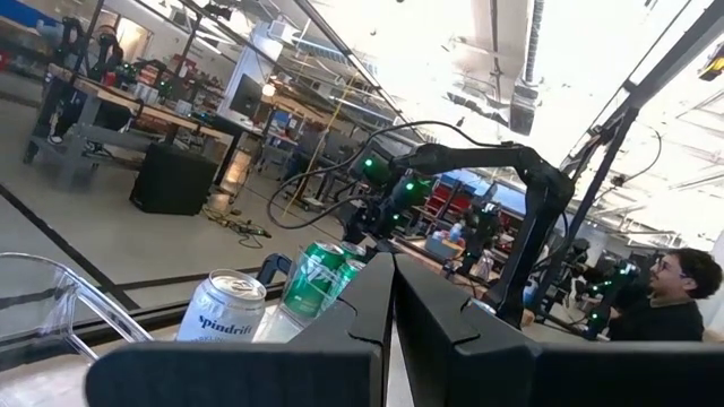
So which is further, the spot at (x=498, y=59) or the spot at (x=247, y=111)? the spot at (x=247, y=111)
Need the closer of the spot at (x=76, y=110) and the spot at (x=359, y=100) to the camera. the spot at (x=76, y=110)
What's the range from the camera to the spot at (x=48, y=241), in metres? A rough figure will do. approx. 2.2 m
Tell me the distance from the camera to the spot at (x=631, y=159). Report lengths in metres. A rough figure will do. approx. 3.8 m
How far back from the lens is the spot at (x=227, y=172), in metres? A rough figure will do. approx. 4.2 m
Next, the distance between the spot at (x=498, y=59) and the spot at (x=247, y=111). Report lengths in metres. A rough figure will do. approx. 2.8 m
